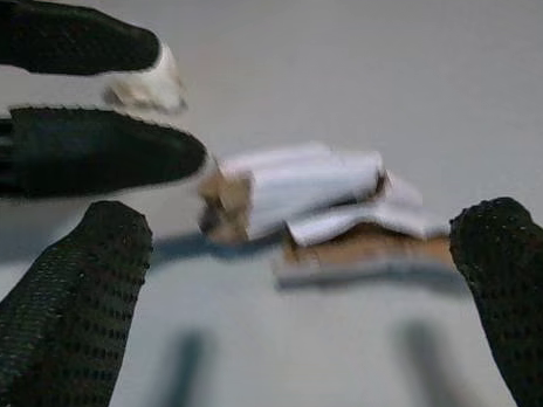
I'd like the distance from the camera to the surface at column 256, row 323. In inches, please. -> approx. 6.7 inches
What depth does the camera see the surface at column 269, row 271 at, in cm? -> approx. 18.8 centimeters
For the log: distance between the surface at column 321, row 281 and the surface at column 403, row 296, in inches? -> approx. 1.2 inches
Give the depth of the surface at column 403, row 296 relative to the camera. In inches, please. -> approx. 6.8 inches
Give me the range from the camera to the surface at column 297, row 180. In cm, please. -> approx. 16.7 centimeters
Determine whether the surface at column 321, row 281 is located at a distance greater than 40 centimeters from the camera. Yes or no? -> no
